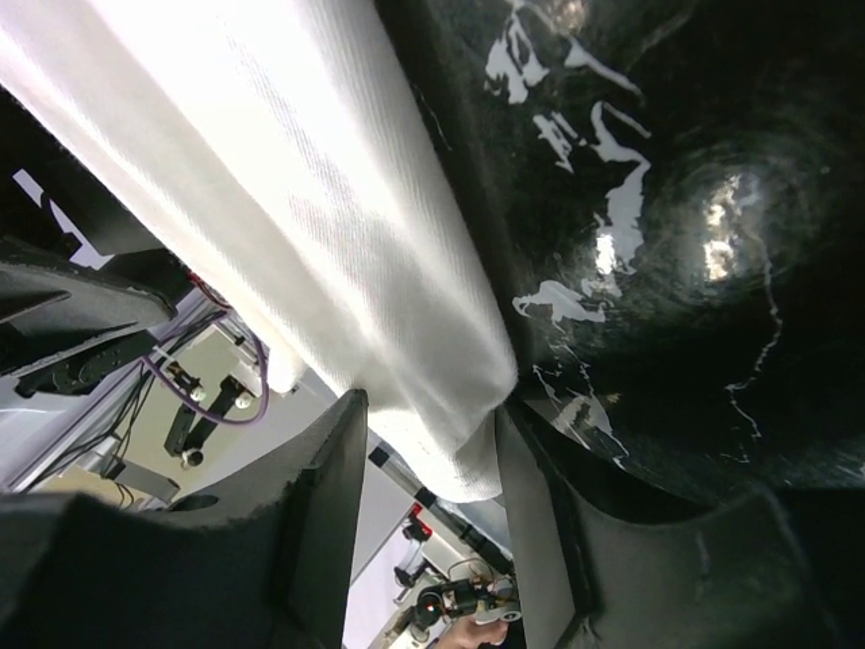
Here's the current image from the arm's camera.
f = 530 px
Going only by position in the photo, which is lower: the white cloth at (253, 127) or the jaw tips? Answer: the jaw tips
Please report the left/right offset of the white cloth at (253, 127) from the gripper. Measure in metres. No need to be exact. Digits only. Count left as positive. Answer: +0.03
